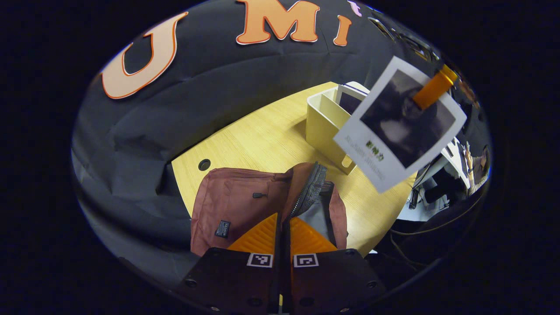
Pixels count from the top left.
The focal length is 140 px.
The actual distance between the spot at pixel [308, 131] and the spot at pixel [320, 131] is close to 2.7 inches.
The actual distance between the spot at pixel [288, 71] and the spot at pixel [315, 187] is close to 23.8 inches.
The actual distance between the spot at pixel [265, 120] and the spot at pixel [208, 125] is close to 10.2 inches.
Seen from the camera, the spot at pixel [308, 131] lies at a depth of 19.6 inches.
